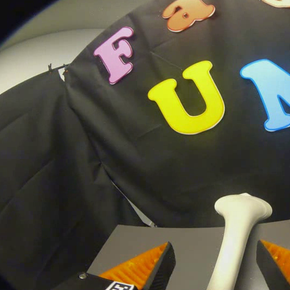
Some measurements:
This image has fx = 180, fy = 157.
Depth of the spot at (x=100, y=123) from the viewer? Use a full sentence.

The distance between the lens and the spot at (x=100, y=123) is 0.916 metres.

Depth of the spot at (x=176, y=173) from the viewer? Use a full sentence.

The distance between the lens and the spot at (x=176, y=173) is 0.761 metres.

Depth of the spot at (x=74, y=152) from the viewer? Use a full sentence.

The distance between the lens and the spot at (x=74, y=152) is 0.938 metres.

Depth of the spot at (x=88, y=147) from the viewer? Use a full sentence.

The distance between the lens and the spot at (x=88, y=147) is 0.984 metres.

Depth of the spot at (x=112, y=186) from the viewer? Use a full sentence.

The distance between the lens and the spot at (x=112, y=186) is 0.966 metres.

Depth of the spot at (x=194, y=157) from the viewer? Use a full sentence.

The distance between the lens and the spot at (x=194, y=157) is 0.696 metres.

